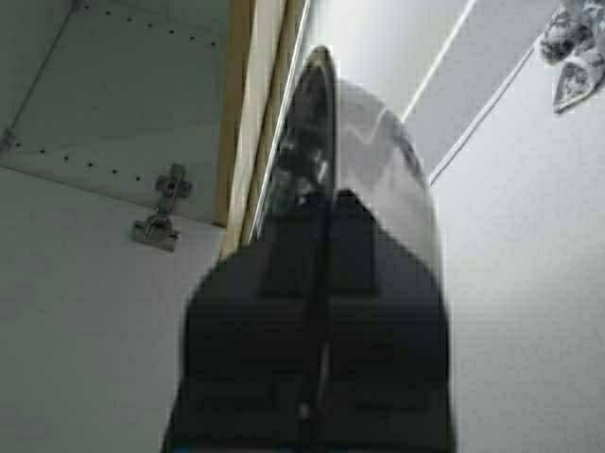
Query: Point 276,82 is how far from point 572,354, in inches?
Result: About 22.1 inches.
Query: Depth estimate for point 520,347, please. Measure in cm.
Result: Looks like 51.3 centimetres.
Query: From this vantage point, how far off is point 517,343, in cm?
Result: 52.0 centimetres from the camera.
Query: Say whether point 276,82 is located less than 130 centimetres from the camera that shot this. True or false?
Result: True
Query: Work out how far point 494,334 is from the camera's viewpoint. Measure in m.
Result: The depth is 0.576 metres.
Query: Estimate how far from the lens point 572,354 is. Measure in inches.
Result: Depth: 16.8 inches.
